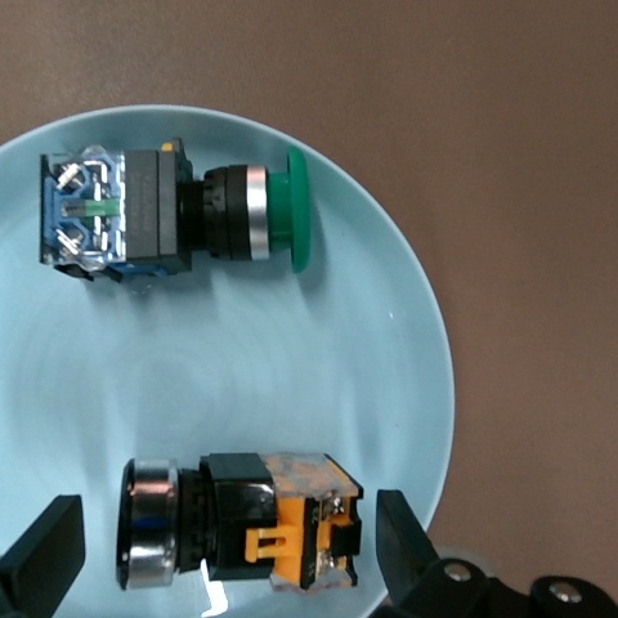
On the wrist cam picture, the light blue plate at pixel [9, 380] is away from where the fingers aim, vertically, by 4 centimetres up.
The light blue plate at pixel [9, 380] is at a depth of 17 centimetres.
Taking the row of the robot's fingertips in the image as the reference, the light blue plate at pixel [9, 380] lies above it.
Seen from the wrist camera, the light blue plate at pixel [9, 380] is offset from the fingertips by 8 centimetres left.
